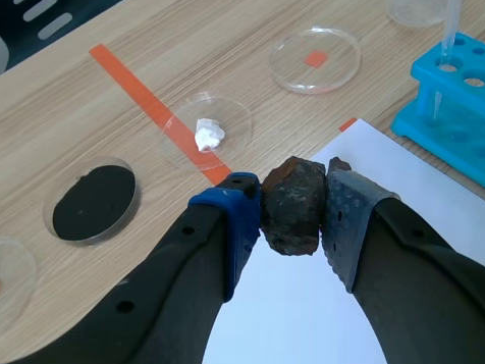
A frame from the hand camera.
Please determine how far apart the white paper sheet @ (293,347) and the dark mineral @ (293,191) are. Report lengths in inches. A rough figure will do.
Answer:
7
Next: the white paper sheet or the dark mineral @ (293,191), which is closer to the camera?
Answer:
dark mineral
